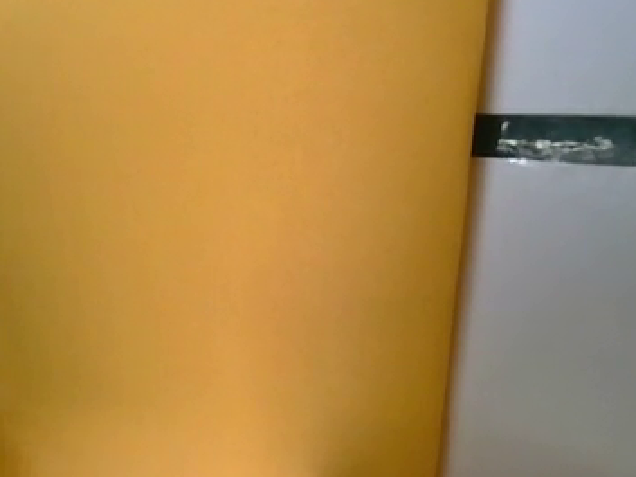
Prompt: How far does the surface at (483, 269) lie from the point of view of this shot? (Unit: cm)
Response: 7.1cm

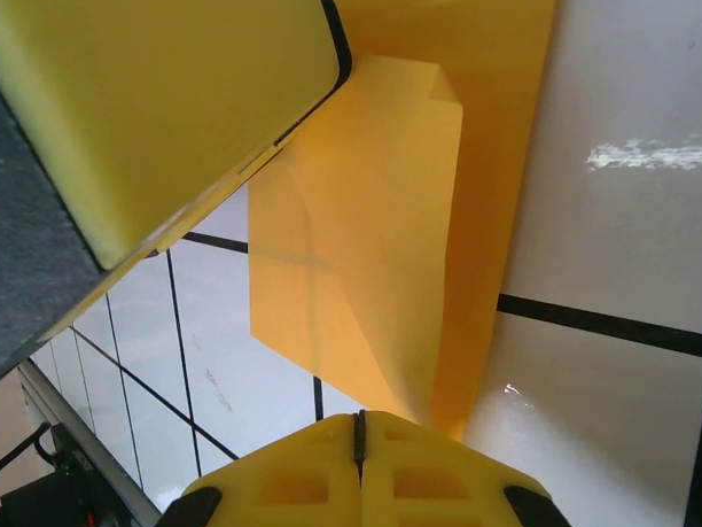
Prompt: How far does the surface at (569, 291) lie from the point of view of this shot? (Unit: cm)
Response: 8.6cm

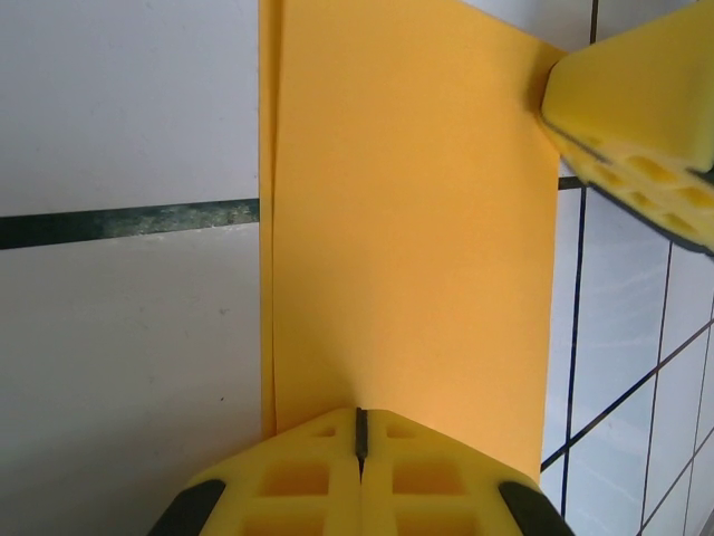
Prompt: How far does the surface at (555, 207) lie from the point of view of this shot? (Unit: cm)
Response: 13.7cm

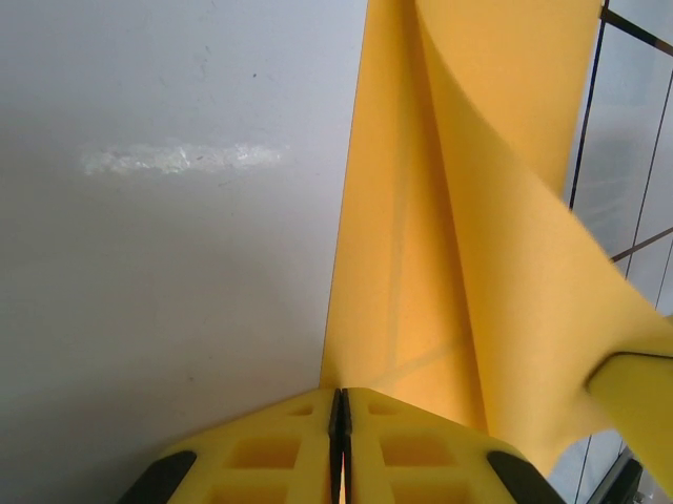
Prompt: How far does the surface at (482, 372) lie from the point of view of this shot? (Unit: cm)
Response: 11.9cm

